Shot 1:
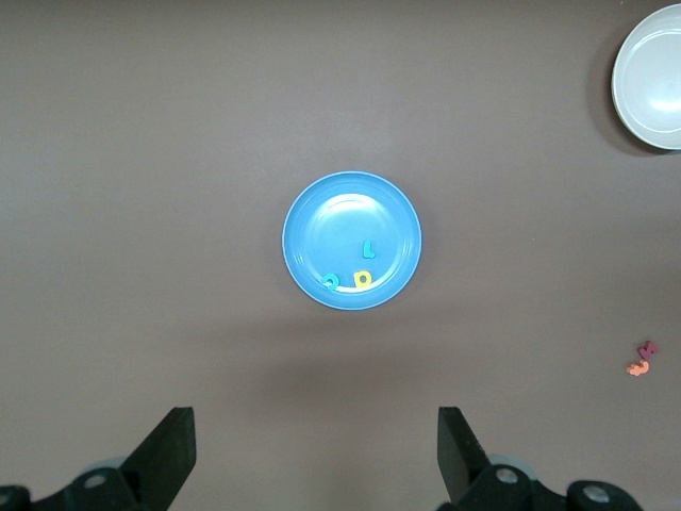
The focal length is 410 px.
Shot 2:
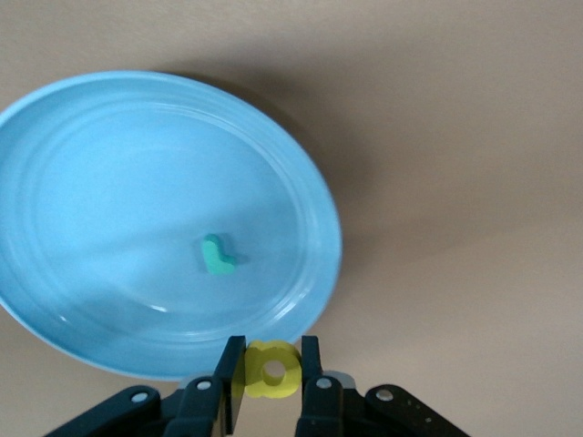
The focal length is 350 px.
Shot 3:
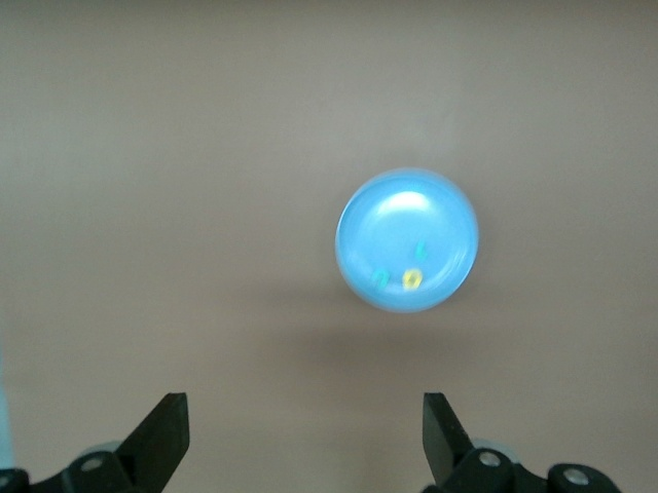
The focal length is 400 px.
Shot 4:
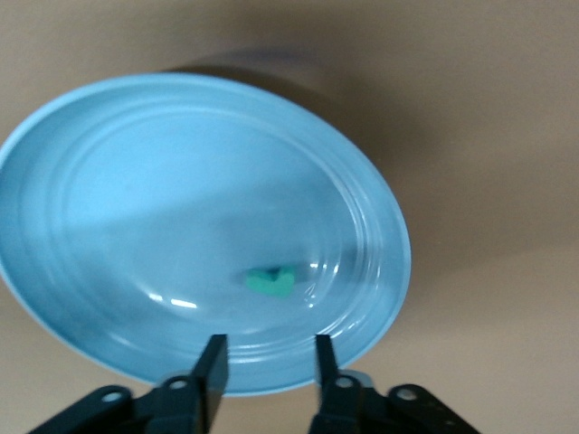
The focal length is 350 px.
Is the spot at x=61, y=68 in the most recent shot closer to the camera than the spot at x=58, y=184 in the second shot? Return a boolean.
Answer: true
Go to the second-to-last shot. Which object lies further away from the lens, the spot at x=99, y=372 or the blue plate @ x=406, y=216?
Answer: the spot at x=99, y=372
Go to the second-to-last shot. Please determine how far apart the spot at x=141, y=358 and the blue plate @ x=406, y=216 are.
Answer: about 19.2 inches
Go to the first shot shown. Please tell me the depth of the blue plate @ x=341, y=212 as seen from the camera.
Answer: about 23.5 inches
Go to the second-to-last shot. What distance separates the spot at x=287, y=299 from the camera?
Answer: about 24.2 inches
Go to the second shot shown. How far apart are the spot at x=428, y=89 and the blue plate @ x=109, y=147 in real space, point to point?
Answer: about 6.7 inches
